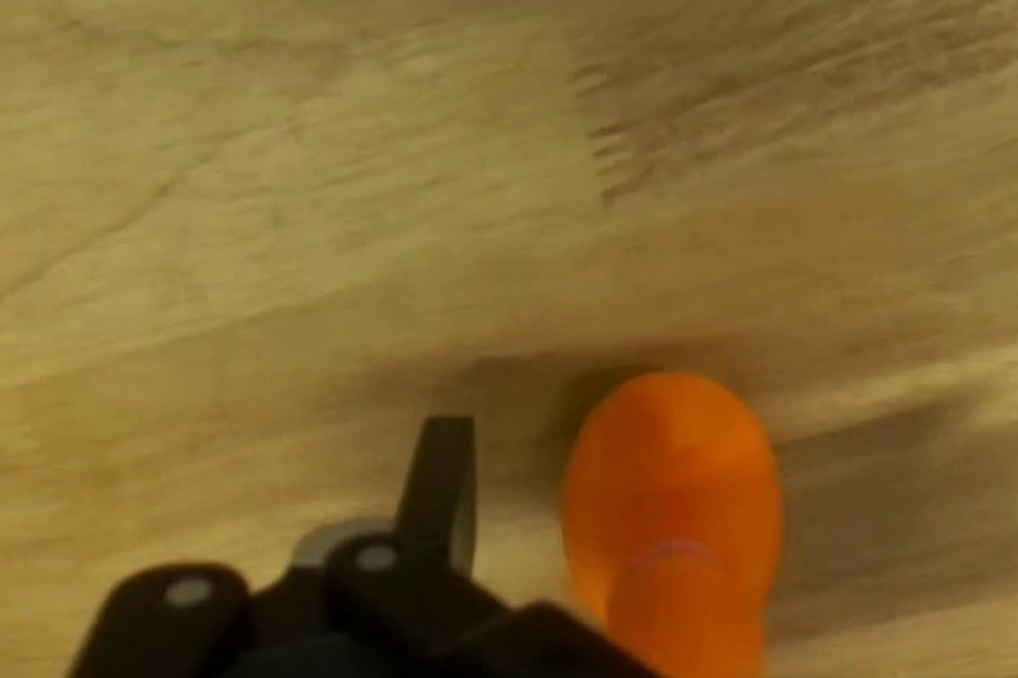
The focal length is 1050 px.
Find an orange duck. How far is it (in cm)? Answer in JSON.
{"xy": [673, 466], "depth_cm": 16.3}
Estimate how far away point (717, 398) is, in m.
0.173
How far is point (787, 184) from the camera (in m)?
0.173
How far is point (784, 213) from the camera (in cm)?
17.4
